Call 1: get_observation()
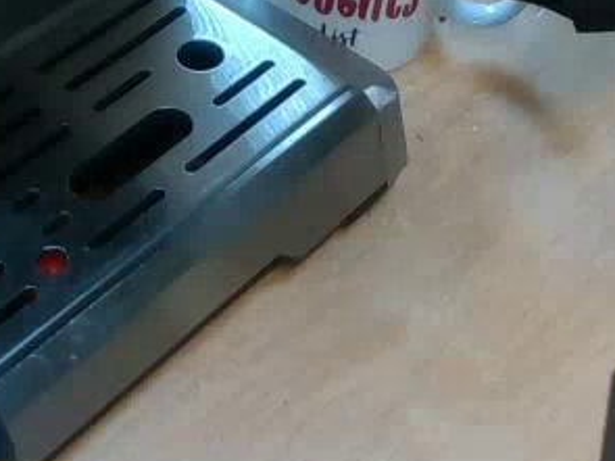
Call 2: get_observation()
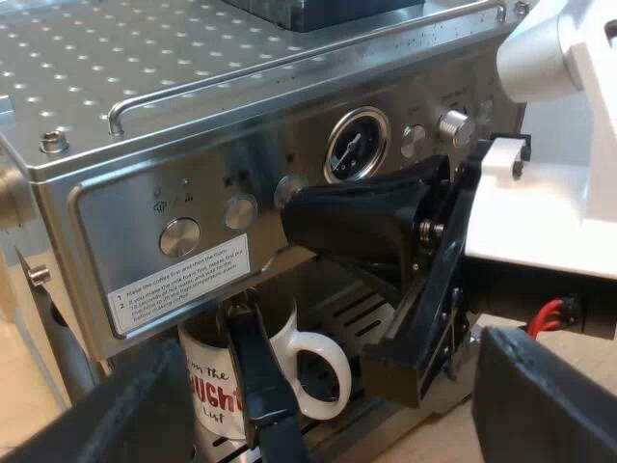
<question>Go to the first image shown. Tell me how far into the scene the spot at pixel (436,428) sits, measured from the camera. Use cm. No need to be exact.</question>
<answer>45 centimeters</answer>
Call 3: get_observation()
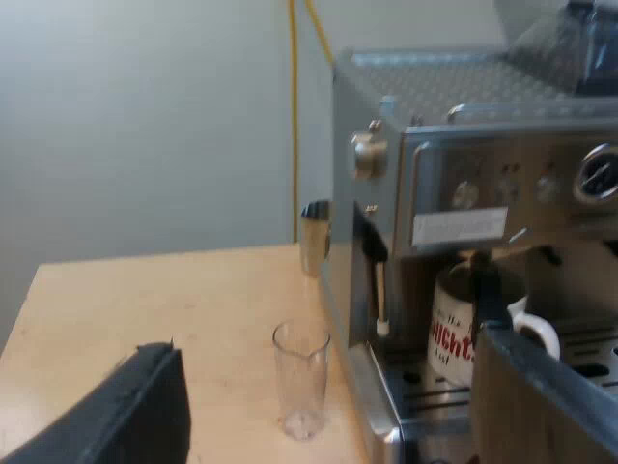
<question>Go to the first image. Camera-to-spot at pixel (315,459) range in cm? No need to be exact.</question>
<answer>44 centimeters</answer>
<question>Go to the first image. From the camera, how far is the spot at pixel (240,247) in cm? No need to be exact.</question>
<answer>45 centimeters</answer>
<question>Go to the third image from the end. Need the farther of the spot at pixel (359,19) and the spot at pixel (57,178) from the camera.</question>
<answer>The spot at pixel (359,19)</answer>
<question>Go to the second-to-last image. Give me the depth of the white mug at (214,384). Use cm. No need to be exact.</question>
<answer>39 centimeters</answer>
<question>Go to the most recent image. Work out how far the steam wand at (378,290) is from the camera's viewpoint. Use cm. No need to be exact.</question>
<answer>56 centimeters</answer>
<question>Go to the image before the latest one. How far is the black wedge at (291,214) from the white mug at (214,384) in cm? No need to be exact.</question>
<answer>17 centimeters</answer>
